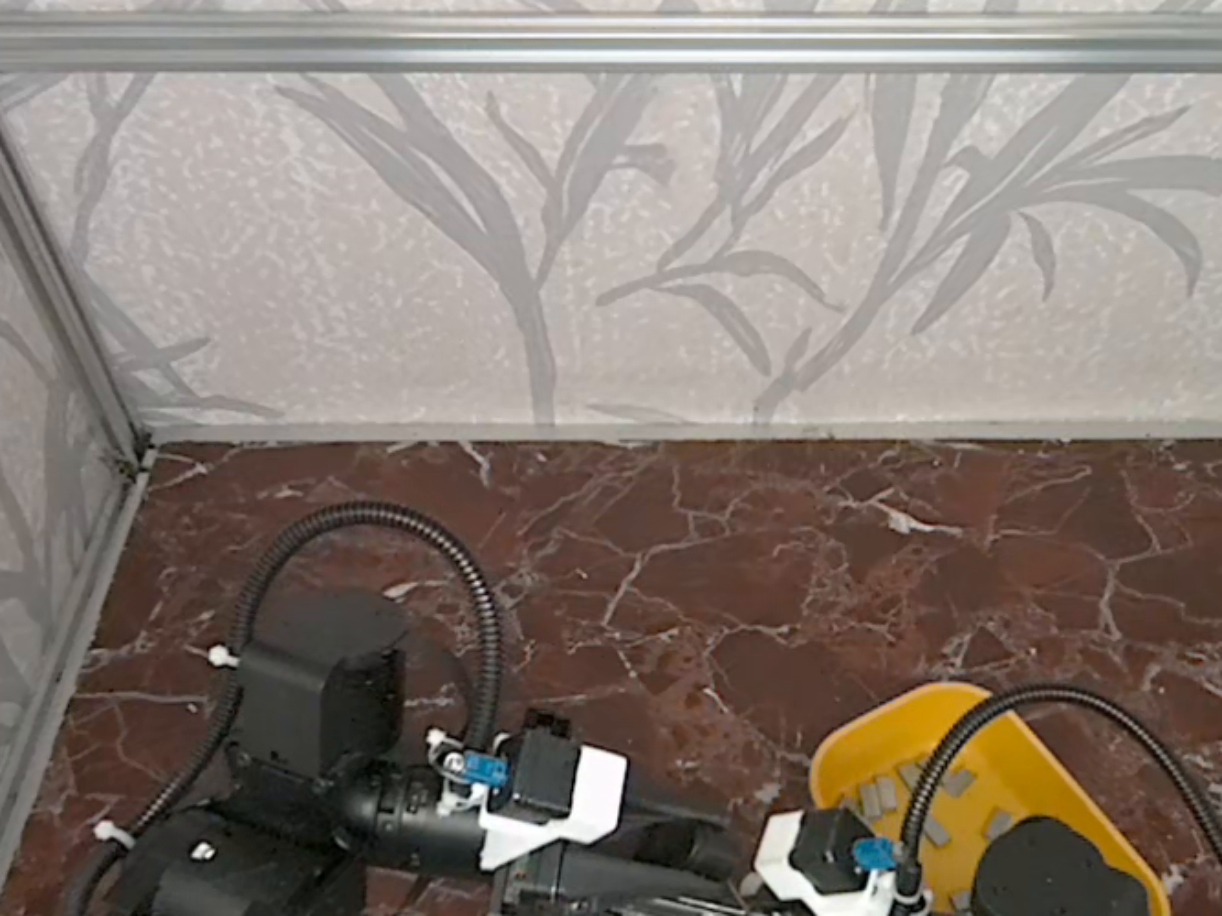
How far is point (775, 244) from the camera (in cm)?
112.5
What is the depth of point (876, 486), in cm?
120.3
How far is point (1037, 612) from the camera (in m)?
1.12
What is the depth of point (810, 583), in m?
1.13
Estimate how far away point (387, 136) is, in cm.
104.0
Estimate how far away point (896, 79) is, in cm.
102.0
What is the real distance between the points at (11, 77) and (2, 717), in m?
0.49
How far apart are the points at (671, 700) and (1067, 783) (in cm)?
30.8
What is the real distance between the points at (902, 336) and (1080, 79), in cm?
26.8
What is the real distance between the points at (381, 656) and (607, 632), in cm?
53.1
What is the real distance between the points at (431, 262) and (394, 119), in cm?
13.4
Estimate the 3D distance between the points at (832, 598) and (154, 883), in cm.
68.1
